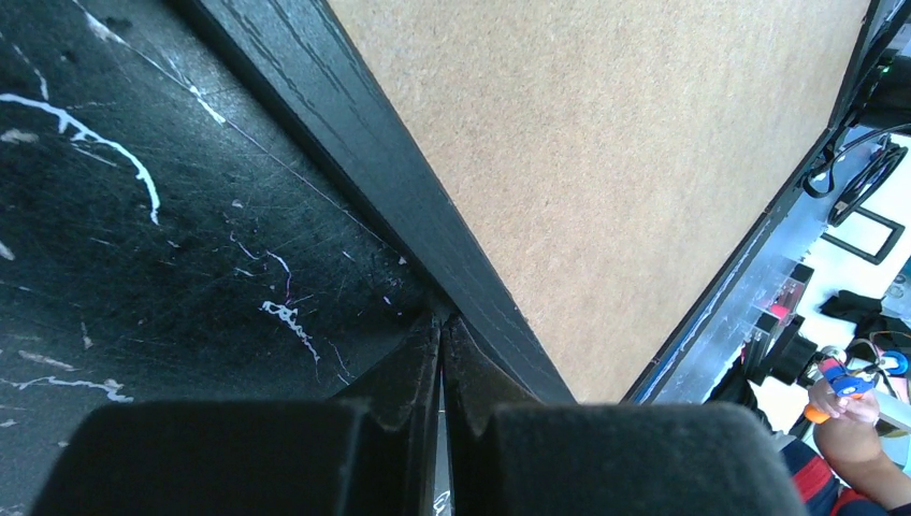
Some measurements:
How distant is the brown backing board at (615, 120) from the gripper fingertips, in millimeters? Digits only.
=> 84
